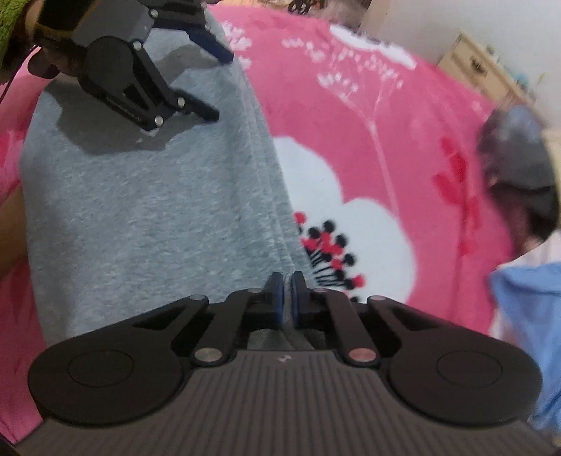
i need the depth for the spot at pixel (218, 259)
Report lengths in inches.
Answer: 5.6 inches
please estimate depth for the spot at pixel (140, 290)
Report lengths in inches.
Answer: 4.9 inches
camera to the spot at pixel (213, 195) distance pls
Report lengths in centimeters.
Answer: 15.6 centimeters
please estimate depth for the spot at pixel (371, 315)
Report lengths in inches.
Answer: 3.2 inches
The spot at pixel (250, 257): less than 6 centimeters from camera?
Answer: No
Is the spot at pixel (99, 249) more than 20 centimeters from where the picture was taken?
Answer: No
